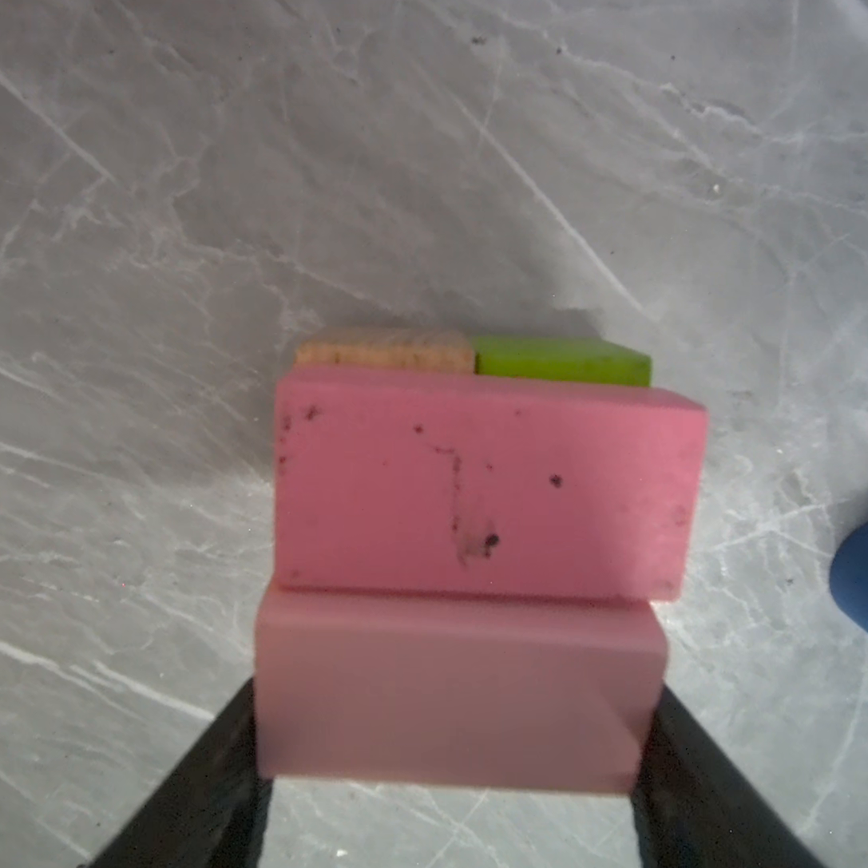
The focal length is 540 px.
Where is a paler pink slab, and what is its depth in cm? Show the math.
Location: (453, 691)
Edges: (255, 682), (658, 700)
Apparent size = √((658 - 255)² + (700 - 682)²) = 403 px
Physical size ≈ 6.0 cm
Depth = focal length × physical size / apparent size = 540 × 6.0 / 403 = 8.0 cm
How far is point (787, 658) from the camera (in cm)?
15.4
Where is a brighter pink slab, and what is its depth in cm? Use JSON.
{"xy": [485, 491], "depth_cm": 7.6}
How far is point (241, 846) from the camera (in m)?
0.08
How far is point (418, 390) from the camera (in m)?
0.07
